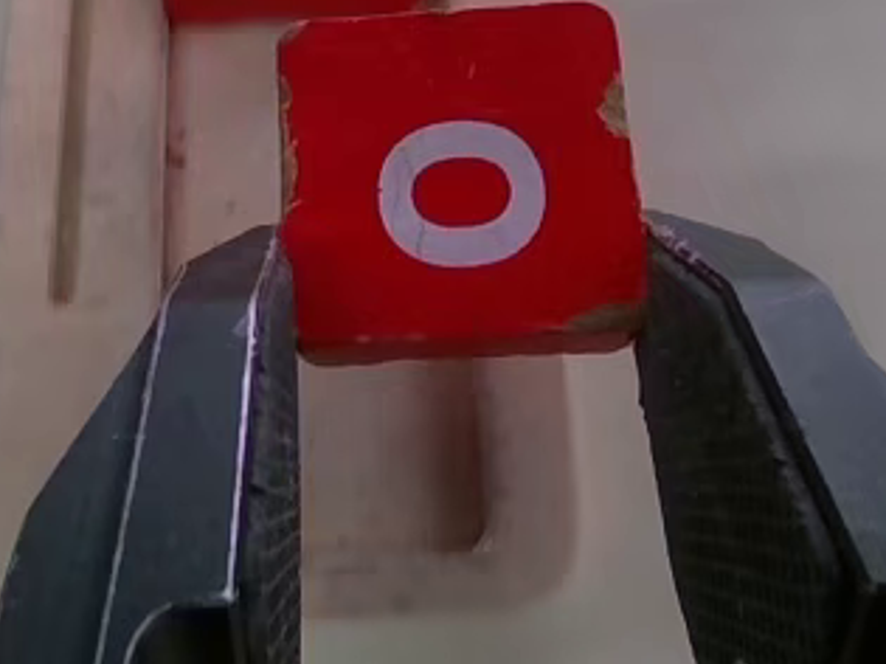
Operator: Which has the larger depth value, the wooden tray or the red block near (459, 181)?
A: the red block B: the wooden tray
Robot: B: the wooden tray
Operator: Quick one: is the red block near (459, 181) under 2 inches wide?
A: No B: Yes
Robot: B: Yes
